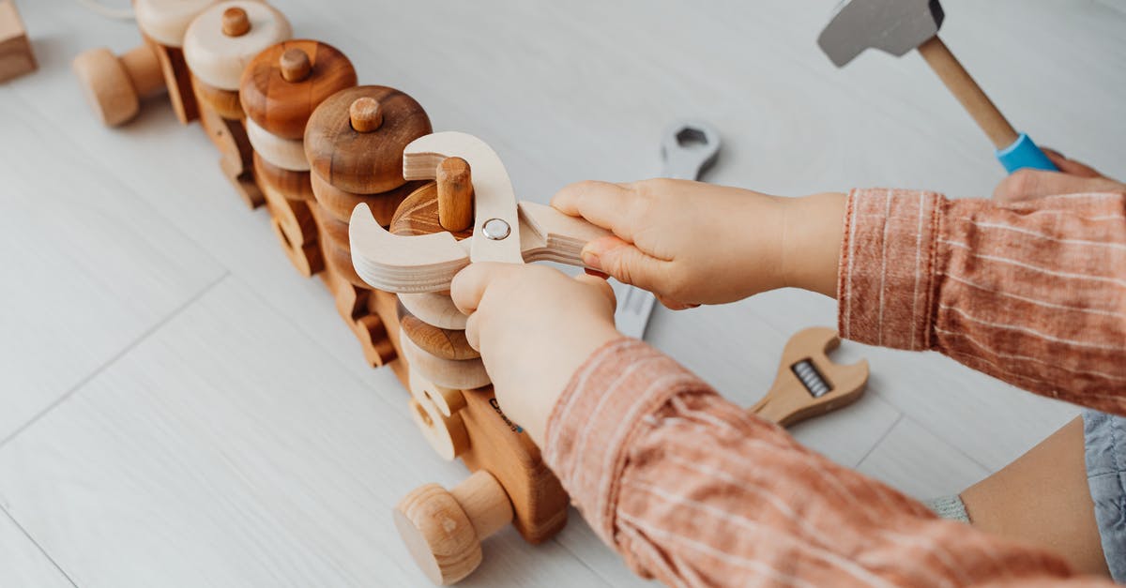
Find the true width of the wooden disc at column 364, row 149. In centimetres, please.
My estimate is 6 cm.
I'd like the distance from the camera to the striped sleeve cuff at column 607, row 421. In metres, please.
The camera is 0.57 m from the striped sleeve cuff at column 607, row 421.
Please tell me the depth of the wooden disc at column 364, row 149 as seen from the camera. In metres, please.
Estimated at 0.70 m.
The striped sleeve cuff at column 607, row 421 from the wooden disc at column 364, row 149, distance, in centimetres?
Roughly 20 cm.
